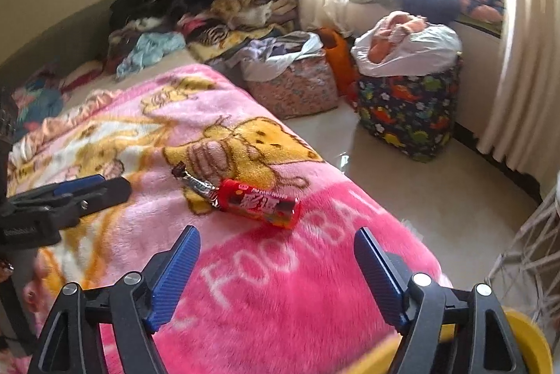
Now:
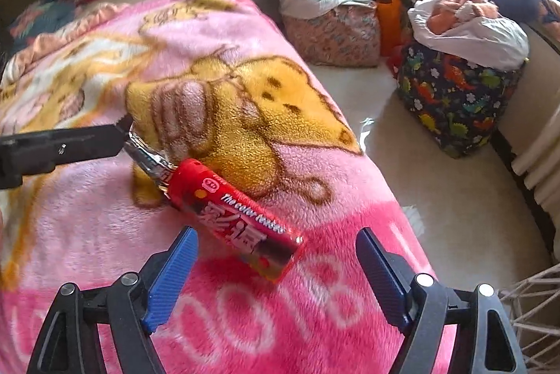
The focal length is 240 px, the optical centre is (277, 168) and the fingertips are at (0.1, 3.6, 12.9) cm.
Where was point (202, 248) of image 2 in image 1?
[244, 225]
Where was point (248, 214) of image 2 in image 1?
[267, 194]
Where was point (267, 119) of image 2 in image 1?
[263, 153]
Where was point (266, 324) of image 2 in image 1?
[291, 253]
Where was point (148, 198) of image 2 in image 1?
[202, 209]
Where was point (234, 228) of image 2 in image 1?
[261, 202]
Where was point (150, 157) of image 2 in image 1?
[201, 184]
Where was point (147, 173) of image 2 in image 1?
[199, 195]
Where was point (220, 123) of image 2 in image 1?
[236, 160]
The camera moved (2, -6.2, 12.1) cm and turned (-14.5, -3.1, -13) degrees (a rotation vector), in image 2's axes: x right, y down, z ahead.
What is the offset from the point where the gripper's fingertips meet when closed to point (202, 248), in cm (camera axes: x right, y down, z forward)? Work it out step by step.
In image 1: (244, 225)
Lens distortion: small
Without the rotation = (244, 225) rotated by (14.5, 3.1, 13) degrees = (253, 156)
Shift in y = 156 − 248 = -92 px
Pixels from centre = 156 − 168 = -12 px
Depth = (focal length × move down − pixels from centre × move ahead) / shift = (240 × (-6.2) − (-12) × 12.1) / (-92) = (-1488 − (-145.2)) / (-92) = -1342.8 / (-92) = 14.6 cm
Right of the camera ≈ -4.9 cm
Down from the camera ≈ 5.3 cm
From the fingertips = (right, down, depth) − fingertips = (-4.9, 5.3, 14.6) − (0.1, 3.6, 12.9) = (-5.0, 1.7, 1.7) cm
Between the fingers? no
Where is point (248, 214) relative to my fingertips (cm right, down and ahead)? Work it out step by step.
In image 1: (267, 194)
Lens distortion: small
Without the rotation = (267, 194) rotated by (14.5, 3.1, 13) degrees = (281, 132)
Shift in y = 132 − 214 = -82 px
Pixels from centre = 132 − 168 = -36 px
Depth = (focal length × move down − pixels from centre × move ahead) / shift = (240 × (-6.2) − (-36) × 12.1) / (-82) = (-1488 − (-435.6)) / (-82) = -1052.4 / (-82) = 12.8 cm
Right of the camera = (x − centre x) × depth / focal length = (248 − 277) × 12.8 / 240 = -1.5 cm
Down from the camera = (y − centre y) × depth / focal length = (214 − 168) × 12.8 / 240 = 2.5 cm
From the fingertips = (right, down, depth) − fingertips = (-1.5, 2.5, 12.8) − (0.1, 3.6, 12.9) = (-1.6, -1.1, -0.1) cm
Between the fingers? maybe
